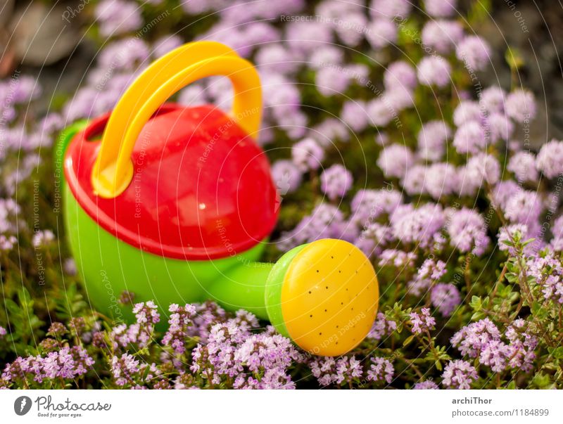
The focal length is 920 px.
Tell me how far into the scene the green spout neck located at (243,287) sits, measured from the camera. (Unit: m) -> 0.446
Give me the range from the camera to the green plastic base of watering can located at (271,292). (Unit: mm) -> 426
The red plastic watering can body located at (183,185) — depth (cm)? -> 44.0
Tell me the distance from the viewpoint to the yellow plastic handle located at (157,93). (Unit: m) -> 0.423
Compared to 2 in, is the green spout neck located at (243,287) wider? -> No.
